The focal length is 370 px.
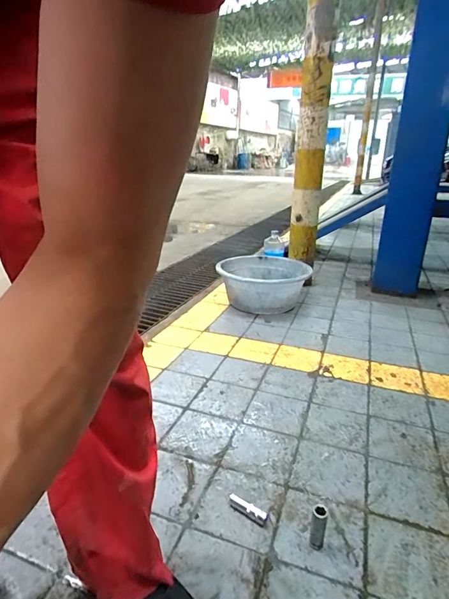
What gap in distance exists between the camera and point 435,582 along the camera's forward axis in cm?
59.3

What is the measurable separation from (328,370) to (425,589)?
25.72 inches

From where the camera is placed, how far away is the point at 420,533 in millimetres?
664

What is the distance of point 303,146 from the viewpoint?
182.6cm

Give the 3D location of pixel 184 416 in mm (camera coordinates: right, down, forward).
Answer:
(-107, 307, 972)

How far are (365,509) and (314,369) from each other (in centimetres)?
54.6

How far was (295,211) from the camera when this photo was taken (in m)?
1.831

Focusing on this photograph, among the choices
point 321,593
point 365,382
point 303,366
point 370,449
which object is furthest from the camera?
point 303,366

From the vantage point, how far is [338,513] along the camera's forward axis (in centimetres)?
70.2

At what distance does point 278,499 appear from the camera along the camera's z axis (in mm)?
731

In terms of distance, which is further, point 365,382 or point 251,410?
point 365,382

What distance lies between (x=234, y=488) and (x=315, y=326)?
3.012 ft

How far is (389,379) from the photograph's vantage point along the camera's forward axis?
1161 millimetres

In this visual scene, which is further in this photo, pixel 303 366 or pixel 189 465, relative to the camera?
pixel 303 366

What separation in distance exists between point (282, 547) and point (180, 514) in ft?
0.641

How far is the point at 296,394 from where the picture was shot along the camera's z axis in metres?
1.078

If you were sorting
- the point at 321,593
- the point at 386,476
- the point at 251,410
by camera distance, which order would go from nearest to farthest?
the point at 321,593
the point at 386,476
the point at 251,410

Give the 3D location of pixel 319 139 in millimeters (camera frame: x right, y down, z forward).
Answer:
(445, -745, 1716)

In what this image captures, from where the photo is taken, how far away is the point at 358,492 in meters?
0.752

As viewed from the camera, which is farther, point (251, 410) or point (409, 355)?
point (409, 355)

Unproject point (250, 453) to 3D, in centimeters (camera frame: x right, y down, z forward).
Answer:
(6.1, 35.3, 84.7)

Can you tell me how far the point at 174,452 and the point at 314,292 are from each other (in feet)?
4.268

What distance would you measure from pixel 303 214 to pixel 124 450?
1559mm
